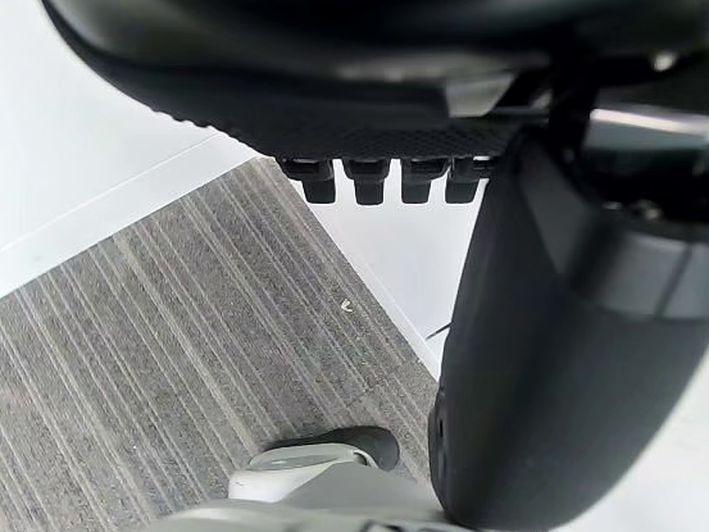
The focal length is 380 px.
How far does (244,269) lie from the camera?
638 millimetres

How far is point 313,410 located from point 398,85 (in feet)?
1.925

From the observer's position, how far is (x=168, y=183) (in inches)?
24.42

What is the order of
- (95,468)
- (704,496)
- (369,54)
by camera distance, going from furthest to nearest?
(95,468), (704,496), (369,54)

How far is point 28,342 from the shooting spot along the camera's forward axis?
1.969ft

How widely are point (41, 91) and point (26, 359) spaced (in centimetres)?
40.4

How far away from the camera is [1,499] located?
540mm

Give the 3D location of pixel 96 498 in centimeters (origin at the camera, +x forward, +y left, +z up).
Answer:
(54.5, 35.4, -32.0)

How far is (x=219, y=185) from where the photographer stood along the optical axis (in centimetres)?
67.7

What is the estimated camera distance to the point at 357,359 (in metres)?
0.603

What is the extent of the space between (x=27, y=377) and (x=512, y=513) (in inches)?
29.00

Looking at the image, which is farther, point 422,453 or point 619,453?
point 422,453

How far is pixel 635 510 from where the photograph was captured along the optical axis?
0.268m

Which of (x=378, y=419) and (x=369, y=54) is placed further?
(x=378, y=419)

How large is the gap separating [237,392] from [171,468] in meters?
0.131

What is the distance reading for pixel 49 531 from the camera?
53.2cm

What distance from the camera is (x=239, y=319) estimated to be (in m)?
0.616

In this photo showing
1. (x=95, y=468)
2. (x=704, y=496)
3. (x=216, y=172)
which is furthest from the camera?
(x=216, y=172)

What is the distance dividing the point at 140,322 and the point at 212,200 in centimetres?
22.4

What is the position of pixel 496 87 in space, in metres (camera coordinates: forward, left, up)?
(0.052, -0.020, 0.024)

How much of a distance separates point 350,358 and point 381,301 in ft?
0.332

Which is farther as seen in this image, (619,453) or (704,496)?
(704,496)

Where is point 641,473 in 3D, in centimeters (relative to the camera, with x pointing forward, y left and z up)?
(23.3, -18.6, -13.4)
